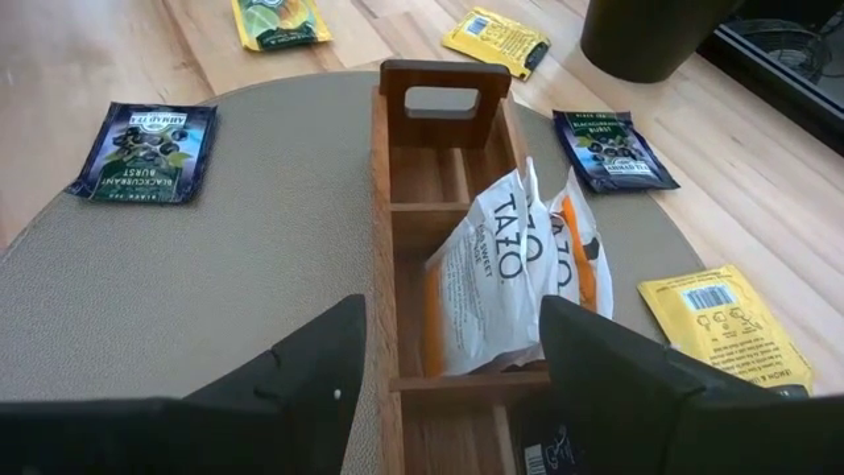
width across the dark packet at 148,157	0.065 m
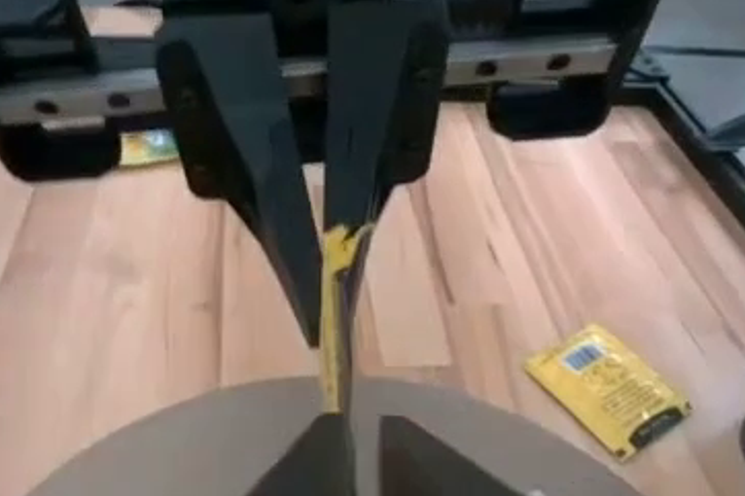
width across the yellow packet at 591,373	0.072 m
